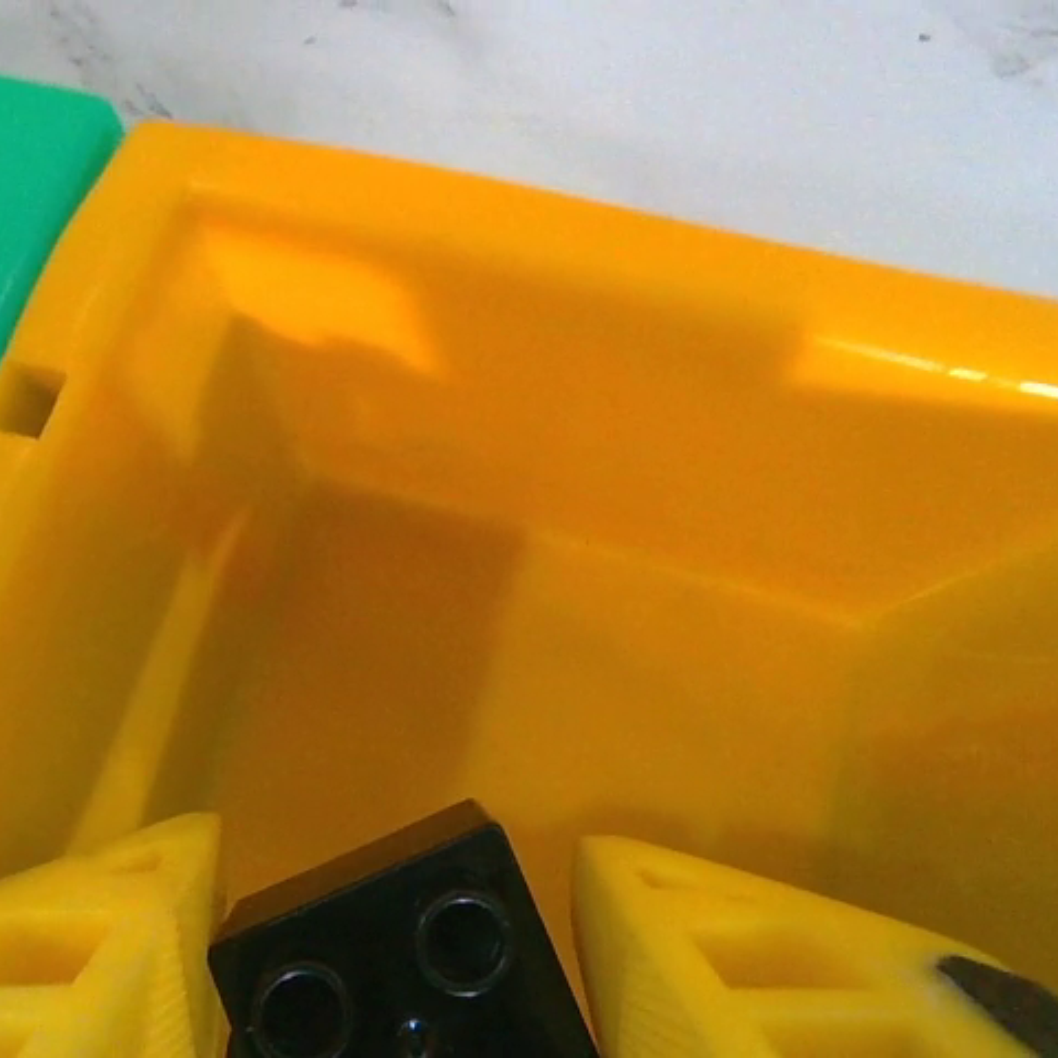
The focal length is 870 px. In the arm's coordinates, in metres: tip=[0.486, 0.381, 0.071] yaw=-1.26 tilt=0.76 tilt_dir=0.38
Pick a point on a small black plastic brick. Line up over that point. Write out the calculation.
Small black plastic brick: pixel (406, 948)
Going straight down, the gripper lands at: (408, 871)
Offset right in the image ≈ 0.001 m
Offset up in the image ≈ -0.007 m
Image right, in the arm's axes = (cos(yaw), sin(yaw)) = (cos(-1.26), sin(-1.26)) = (0.306, -0.952)
Image up, in the arm's axes = (-sin(yaw), cos(yaw)) = (0.952, 0.306)
Move = offset right · image right + offset up · image up = 0.001 · (0.306, -0.952) + (-0.007) · (0.952, 0.306) = (-0.006, -0.003) m
New position = tip + move = (0.486, 0.381) + (-0.006, -0.003) = (0.480, 0.378) m
Length of the move = √((-0.006)² + (-0.003)²) = 0.007 m
Lined up before moving (within 0.02 m)? 0.007 < 0.02, so yes
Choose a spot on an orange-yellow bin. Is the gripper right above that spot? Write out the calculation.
Orange-yellow bin: pixel (386, 490)
Going straight down, the gripper lands at: (408, 871)
Offset right in the image ≈ -0.007 m
Offset up in the image ≈ 0.060 m
Image right, in the arm's axes = (cos(yaw), sin(yaw)) = (cos(-1.26), sin(-1.26)) = (0.306, -0.952)
Image up, in the arm's axes = (-sin(yaw), cos(yaw)) = (0.952, 0.306)
Move = offset right · image right + offset up · image up = -0.007 · (0.306, -0.952) + 0.060 · (0.952, 0.306) = (0.055, 0.025) m
New position = tip + move = (0.486, 0.381) + (0.055, 0.025) = (0.541, 0.406) m
Length of the move = √(0.055² + 0.025²) = 0.060 m
Lined up (within 0.02 m)? 0.060 ≥ 0.02, so no
